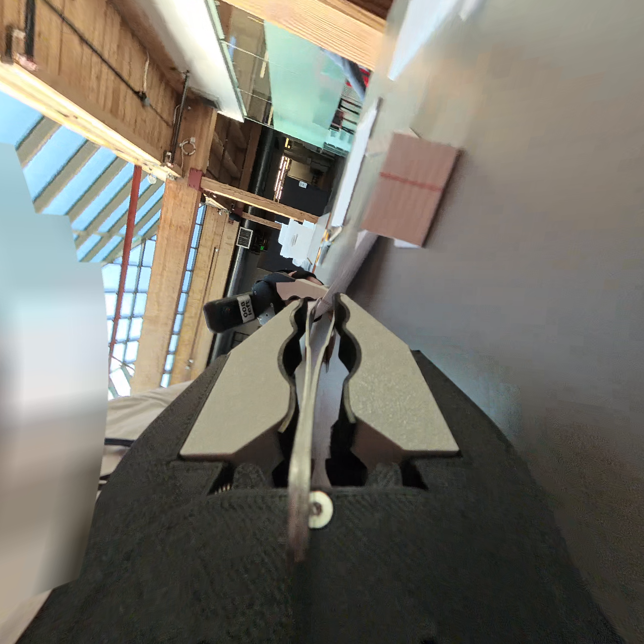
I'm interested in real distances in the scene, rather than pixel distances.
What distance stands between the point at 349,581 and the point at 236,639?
0.056 feet

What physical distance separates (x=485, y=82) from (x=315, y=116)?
4.969m

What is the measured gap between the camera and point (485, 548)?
0.045 metres

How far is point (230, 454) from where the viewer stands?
63 millimetres

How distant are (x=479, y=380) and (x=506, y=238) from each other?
2.51 inches

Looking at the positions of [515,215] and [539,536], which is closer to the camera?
[539,536]

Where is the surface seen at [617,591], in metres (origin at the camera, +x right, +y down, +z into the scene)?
(0.068, 0.062, 0.062)

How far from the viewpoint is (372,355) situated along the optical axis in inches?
3.67

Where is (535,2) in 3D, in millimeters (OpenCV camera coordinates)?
(109, -164, 138)

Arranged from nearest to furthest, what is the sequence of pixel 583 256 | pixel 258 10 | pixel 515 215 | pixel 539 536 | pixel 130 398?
pixel 539 536, pixel 583 256, pixel 515 215, pixel 130 398, pixel 258 10

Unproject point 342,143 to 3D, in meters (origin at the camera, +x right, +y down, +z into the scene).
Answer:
(0.374, -3.291, 4.978)

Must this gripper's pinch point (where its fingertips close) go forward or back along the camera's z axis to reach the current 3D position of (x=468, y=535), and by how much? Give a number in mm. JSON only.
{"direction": "back", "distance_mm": 106}

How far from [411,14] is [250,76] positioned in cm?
448.7

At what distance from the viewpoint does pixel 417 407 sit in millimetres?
75

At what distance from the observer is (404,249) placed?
0.218 meters

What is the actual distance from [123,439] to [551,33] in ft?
1.679

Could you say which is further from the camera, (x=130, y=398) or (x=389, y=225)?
(x=130, y=398)

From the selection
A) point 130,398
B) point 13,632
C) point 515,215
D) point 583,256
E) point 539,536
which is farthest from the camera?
point 130,398

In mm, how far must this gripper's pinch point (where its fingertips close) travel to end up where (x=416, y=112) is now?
245

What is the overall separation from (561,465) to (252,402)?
0.091 meters

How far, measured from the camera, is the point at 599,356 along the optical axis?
3.02 inches

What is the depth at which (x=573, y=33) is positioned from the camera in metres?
0.111

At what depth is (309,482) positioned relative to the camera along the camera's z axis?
64mm

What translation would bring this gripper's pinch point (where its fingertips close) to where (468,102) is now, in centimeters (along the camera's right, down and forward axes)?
(9.8, -13.1, 2.5)

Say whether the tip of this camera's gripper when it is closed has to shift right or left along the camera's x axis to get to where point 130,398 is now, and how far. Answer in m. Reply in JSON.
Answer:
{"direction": "left", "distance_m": 0.323}

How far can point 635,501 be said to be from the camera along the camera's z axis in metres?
0.063

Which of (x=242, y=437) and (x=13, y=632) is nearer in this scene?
(x=242, y=437)
